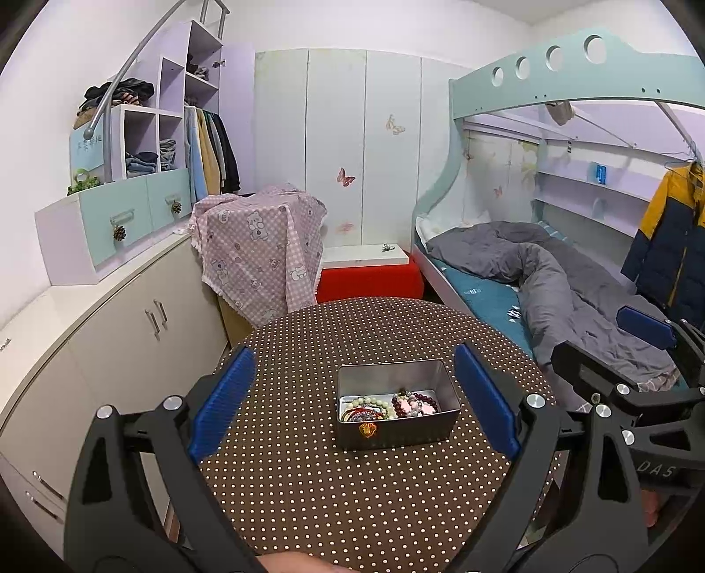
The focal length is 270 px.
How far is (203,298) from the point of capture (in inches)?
45.21

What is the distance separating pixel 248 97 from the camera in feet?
4.615

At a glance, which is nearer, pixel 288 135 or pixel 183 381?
pixel 183 381

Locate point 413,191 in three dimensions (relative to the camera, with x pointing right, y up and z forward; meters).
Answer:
(0.420, 0.578, 1.864)

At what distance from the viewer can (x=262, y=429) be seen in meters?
0.307

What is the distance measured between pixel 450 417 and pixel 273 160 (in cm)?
180.7

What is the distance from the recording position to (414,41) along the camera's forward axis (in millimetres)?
1395

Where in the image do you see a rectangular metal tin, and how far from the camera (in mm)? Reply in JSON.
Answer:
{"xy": [395, 408], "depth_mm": 345}

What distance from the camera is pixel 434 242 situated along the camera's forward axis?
1663 millimetres

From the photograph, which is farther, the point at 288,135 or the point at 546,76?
the point at 288,135

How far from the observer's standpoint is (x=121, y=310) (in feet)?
1.888

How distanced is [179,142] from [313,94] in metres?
0.939

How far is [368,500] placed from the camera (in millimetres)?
220

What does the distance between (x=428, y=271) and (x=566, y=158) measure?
1.471m

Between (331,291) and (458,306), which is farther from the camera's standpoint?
(331,291)

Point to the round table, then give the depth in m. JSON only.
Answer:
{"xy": [309, 485], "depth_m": 0.237}

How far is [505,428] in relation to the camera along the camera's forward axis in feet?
0.212

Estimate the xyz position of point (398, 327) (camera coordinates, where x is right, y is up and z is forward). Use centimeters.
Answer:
(8.9, -10.9, 53.0)

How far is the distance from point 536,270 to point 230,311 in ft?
4.907
